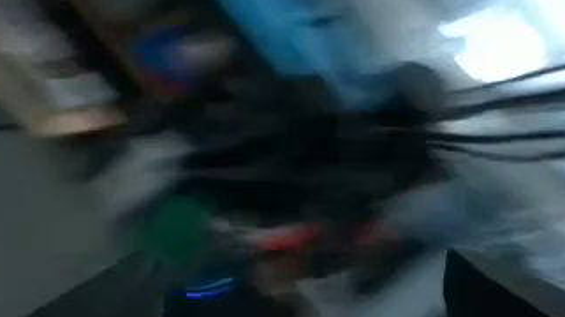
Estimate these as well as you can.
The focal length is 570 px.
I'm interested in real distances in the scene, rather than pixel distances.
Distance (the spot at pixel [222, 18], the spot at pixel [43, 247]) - 2016 mm
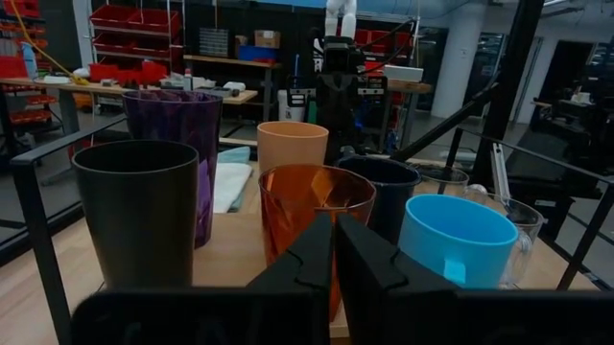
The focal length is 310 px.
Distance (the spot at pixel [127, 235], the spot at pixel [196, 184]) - 53 mm
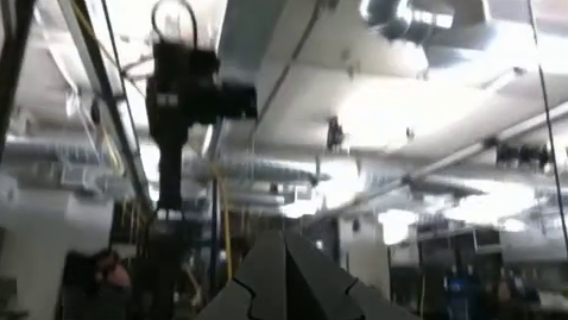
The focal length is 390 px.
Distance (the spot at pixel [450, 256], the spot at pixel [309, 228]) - 1776 mm
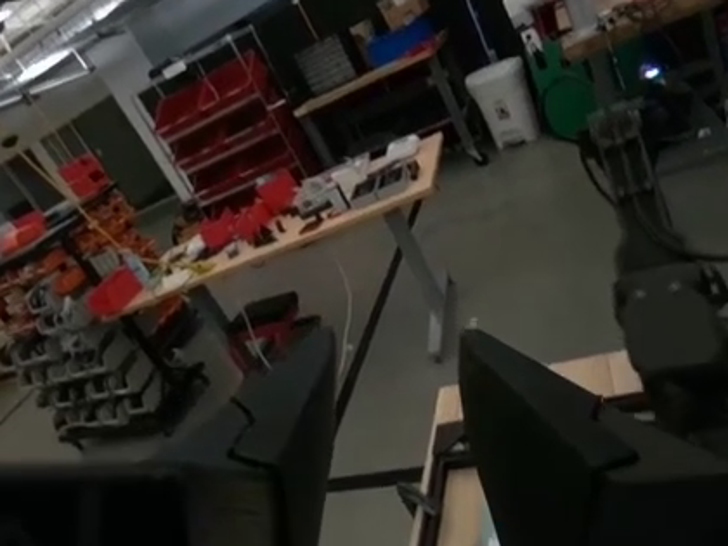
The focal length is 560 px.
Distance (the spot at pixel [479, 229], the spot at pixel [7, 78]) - 5063 mm
